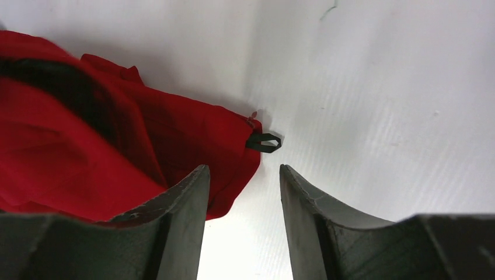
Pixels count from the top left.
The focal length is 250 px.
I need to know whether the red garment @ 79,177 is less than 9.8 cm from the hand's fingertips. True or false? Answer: false
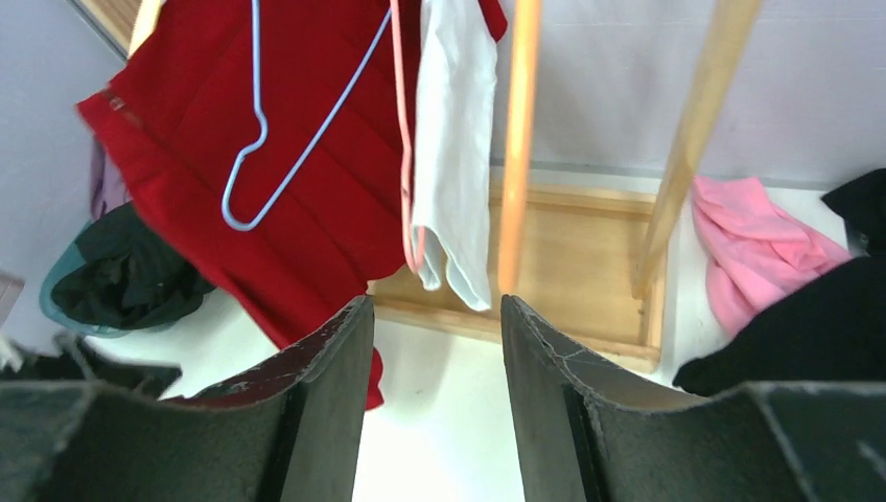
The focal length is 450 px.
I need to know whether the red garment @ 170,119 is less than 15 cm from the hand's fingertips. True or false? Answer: false
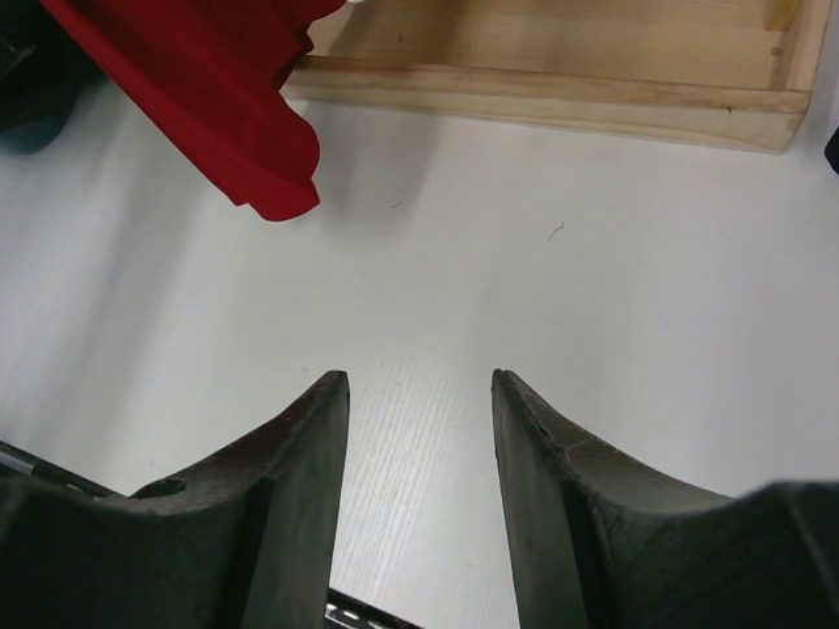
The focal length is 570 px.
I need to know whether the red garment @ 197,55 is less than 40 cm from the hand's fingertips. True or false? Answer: true
